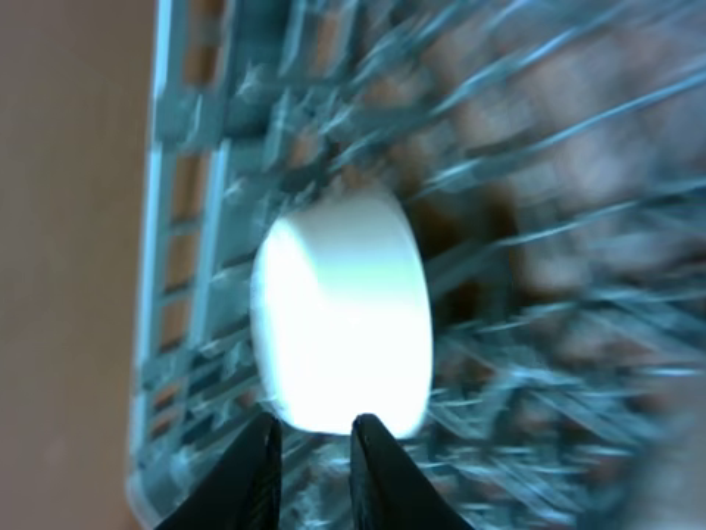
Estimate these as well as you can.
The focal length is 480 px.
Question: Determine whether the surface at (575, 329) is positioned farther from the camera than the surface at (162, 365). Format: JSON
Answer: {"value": false}

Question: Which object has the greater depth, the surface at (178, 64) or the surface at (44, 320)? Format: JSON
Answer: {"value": "surface at (44, 320)"}

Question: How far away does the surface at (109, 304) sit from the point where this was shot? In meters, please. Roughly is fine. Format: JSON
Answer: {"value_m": 0.41}

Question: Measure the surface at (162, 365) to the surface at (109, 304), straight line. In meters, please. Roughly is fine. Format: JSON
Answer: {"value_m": 0.12}

